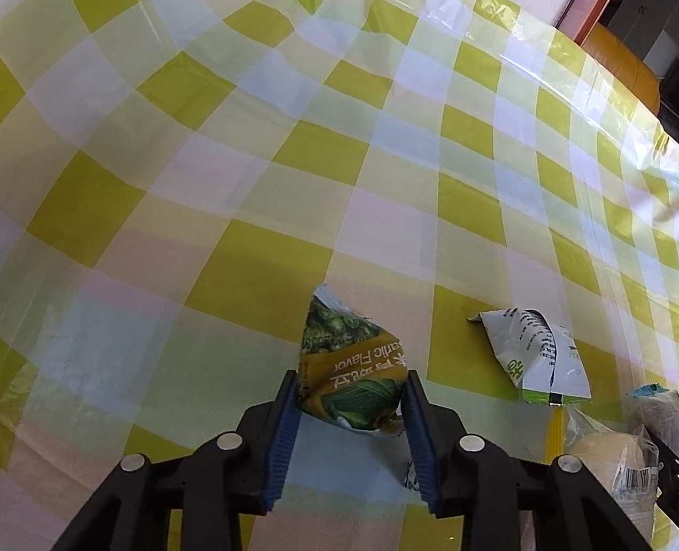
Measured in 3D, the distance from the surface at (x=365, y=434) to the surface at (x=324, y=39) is 13.3 inches.
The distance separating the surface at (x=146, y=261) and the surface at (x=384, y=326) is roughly 4.7 inches.
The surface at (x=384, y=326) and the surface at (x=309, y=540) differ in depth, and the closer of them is the surface at (x=309, y=540).
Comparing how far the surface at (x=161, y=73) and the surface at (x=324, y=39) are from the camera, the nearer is the surface at (x=161, y=73).
